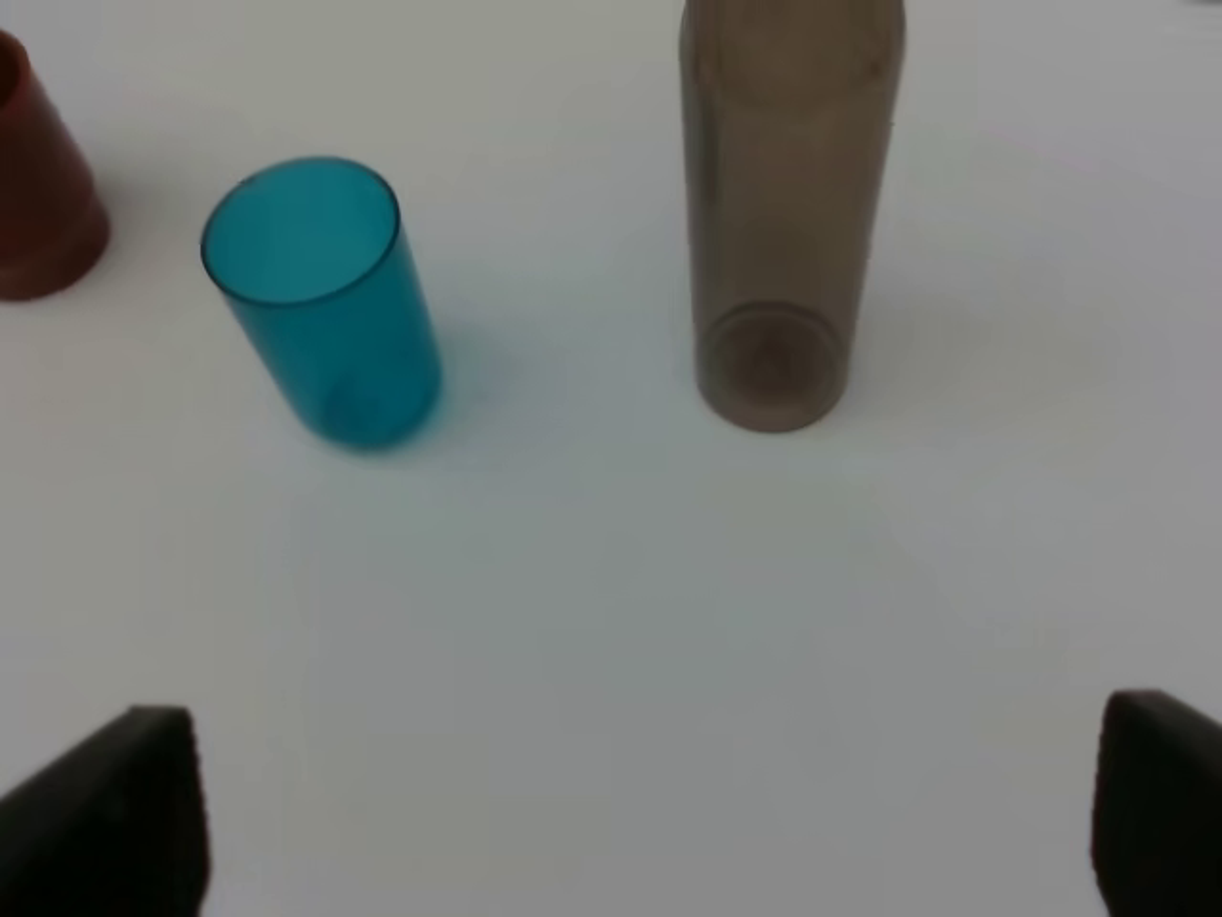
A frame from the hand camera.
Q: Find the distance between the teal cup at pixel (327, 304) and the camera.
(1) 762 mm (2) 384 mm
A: 2
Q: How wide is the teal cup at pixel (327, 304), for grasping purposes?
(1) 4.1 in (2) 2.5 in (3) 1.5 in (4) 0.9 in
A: 2
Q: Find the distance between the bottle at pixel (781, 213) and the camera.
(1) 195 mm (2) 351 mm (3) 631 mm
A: 2
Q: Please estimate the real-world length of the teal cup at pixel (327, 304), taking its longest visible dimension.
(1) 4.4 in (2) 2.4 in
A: 1
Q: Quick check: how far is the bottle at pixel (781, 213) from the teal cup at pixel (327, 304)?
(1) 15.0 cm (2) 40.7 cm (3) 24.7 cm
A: 1
